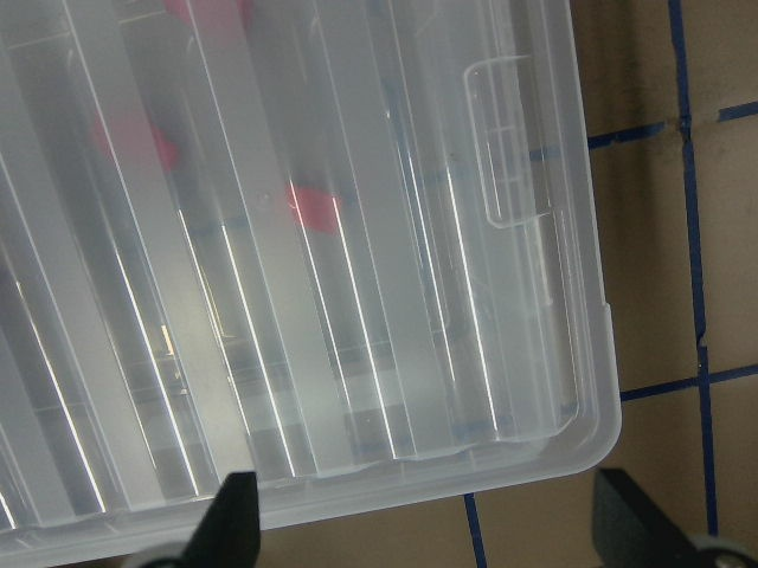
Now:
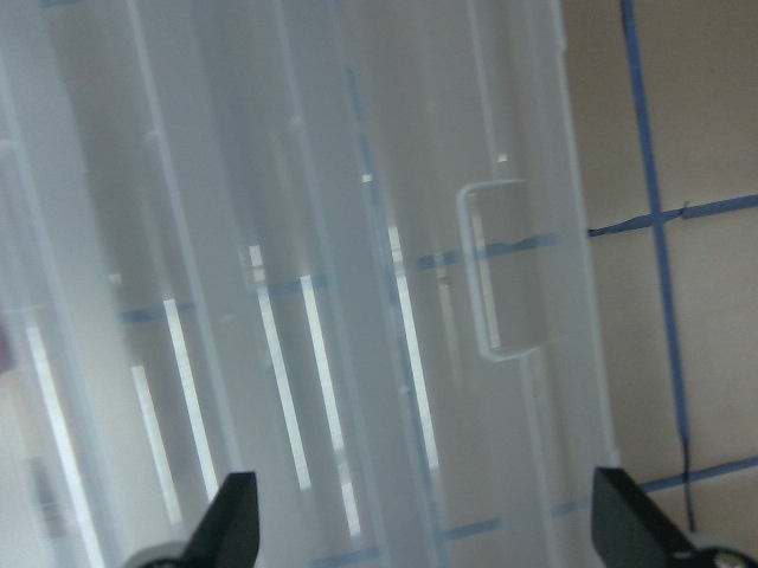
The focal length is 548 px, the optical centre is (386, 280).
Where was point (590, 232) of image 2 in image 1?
out of view
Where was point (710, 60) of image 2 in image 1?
out of view
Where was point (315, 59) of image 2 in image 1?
out of view
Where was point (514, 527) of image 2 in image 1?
out of view
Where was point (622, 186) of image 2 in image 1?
out of view
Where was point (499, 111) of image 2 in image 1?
out of view
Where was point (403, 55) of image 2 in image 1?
out of view
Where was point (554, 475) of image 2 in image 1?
out of view
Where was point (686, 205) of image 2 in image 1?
out of view
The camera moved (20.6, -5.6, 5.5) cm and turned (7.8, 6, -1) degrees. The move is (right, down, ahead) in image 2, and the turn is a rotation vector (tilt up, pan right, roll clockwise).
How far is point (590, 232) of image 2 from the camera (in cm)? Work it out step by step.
Same point in image 1: out of view, so can't triangulate
Depth ≈ 45.4 cm
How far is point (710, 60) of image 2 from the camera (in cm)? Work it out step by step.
Same point in image 1: out of view, so can't triangulate
Depth ≈ 44.8 cm
